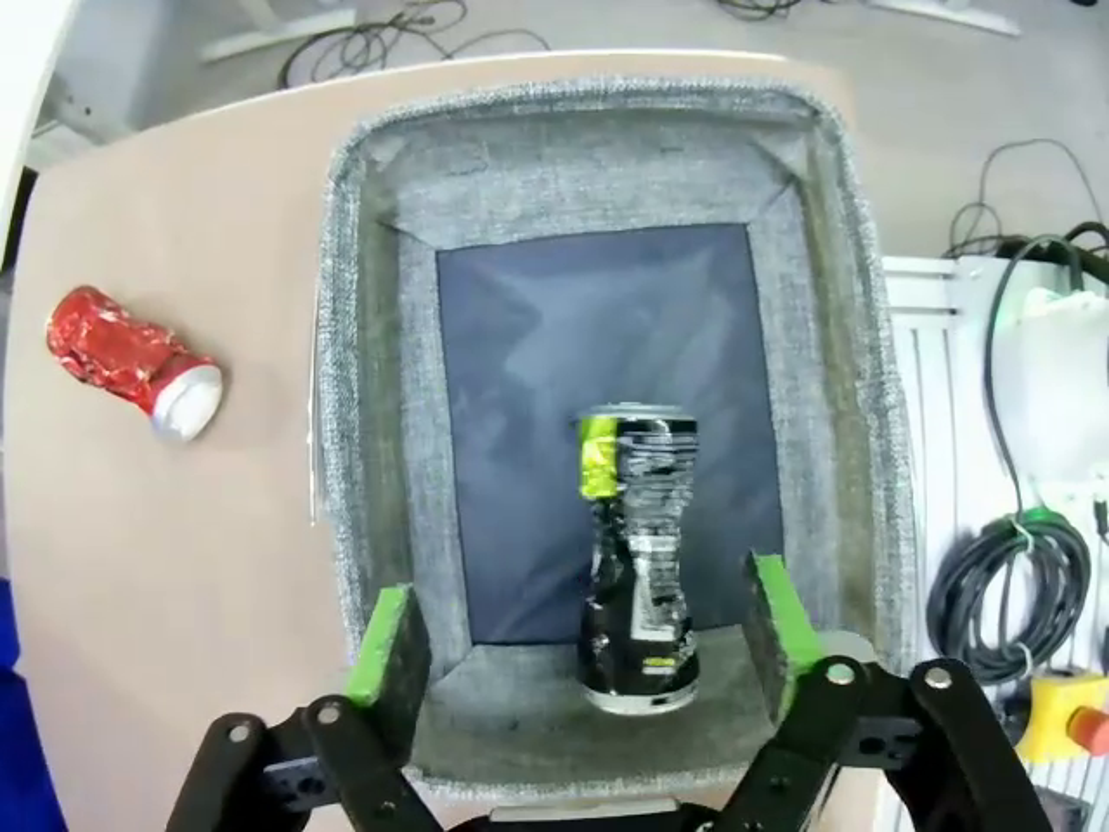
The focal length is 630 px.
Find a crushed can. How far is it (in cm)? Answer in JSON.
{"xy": [640, 581], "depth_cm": 25.3}
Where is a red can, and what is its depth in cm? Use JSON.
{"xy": [132, 359], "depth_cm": 29.2}
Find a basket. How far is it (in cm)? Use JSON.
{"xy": [356, 347], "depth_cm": 24.8}
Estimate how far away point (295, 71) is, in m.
1.276
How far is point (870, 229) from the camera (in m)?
0.226
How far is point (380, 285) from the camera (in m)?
0.288
